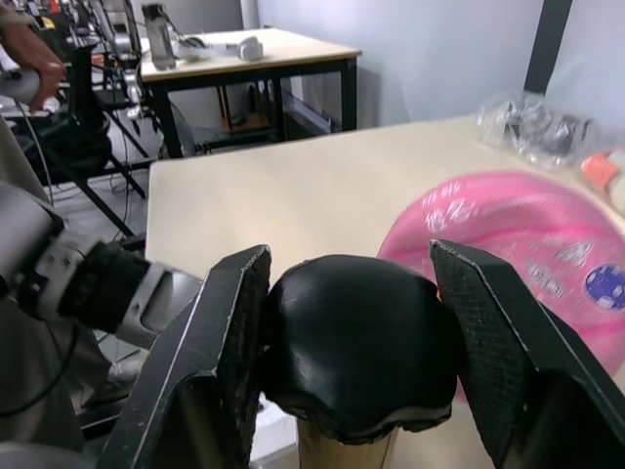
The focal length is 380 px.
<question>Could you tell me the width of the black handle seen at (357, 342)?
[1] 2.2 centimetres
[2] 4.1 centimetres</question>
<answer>[2] 4.1 centimetres</answer>
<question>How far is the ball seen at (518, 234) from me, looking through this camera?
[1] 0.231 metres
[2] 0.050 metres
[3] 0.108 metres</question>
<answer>[1] 0.231 metres</answer>
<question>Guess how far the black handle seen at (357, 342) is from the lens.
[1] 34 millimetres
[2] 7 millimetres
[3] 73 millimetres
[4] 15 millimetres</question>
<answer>[3] 73 millimetres</answer>
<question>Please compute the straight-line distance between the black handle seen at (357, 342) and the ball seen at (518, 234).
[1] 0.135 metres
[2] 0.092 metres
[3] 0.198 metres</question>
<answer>[3] 0.198 metres</answer>
